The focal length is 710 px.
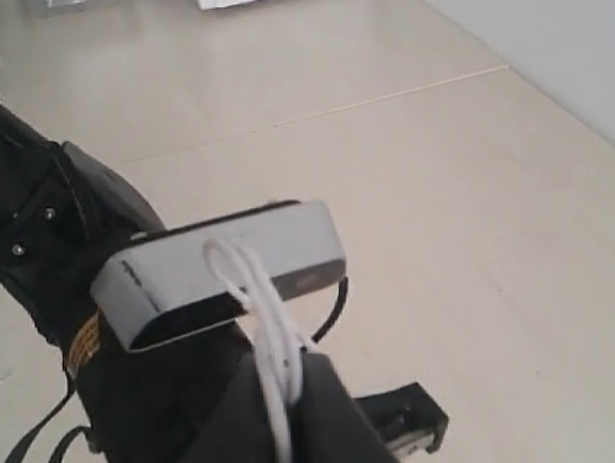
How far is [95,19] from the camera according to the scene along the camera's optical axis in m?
1.202

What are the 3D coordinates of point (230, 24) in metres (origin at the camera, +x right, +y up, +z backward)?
(-0.122, 0.328, -1.120)

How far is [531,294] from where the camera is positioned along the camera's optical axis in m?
0.611

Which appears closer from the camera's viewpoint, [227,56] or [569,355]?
[569,355]

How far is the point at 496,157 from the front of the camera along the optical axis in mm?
766

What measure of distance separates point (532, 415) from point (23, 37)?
101.5 centimetres

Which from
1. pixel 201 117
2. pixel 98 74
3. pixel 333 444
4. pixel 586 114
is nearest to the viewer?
pixel 333 444

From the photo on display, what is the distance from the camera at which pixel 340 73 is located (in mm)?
950

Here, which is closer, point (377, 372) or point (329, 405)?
point (329, 405)

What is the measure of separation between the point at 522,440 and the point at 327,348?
161mm

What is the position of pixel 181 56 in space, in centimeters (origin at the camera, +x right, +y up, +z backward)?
(-18.8, 26.0, -105.0)

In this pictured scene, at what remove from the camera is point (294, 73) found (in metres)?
0.969

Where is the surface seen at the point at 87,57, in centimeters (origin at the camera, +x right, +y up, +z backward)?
(-33.7, 26.6, -108.2)

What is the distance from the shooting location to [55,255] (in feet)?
1.023

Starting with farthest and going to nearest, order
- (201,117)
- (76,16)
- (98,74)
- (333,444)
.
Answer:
(76,16)
(98,74)
(201,117)
(333,444)

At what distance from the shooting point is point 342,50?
100.7cm

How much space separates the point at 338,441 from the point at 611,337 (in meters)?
0.534

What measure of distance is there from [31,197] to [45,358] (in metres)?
0.338

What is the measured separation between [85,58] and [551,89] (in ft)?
2.210

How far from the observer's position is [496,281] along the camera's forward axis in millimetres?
625

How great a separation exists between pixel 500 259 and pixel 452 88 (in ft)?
1.042

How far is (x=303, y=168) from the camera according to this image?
78.9cm

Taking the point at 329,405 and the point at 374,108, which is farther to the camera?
the point at 374,108
